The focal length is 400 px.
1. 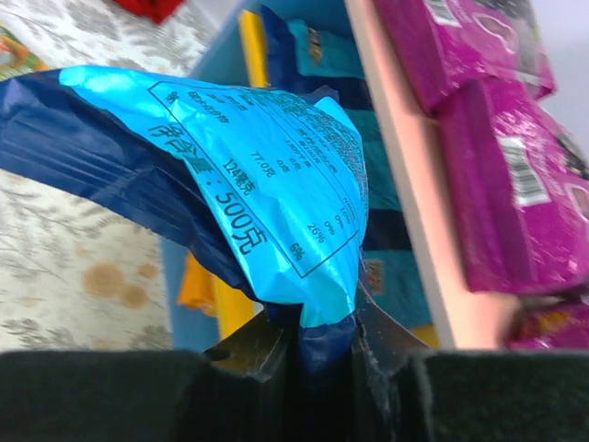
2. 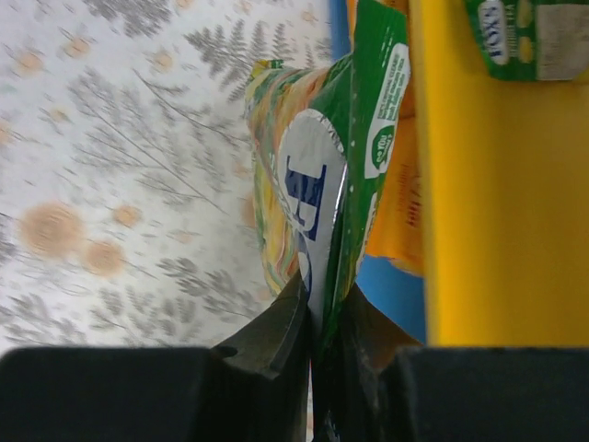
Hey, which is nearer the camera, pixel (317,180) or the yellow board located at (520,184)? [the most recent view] Pixel (317,180) is closer.
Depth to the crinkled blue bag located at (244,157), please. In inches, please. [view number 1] Around 4 inches.
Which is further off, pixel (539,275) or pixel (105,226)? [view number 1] That would be pixel (105,226).
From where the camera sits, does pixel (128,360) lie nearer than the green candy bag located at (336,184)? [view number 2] yes
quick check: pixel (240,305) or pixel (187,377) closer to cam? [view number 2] Closer: pixel (187,377)
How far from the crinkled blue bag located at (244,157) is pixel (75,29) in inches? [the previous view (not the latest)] That's roughly 25 inches.
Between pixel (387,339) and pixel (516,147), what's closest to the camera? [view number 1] The nearer one is pixel (387,339).
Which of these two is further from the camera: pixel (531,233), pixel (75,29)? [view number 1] Pixel (75,29) is further.
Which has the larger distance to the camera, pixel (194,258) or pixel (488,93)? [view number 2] Probably pixel (194,258).
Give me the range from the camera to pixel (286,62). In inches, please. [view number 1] 15 inches.
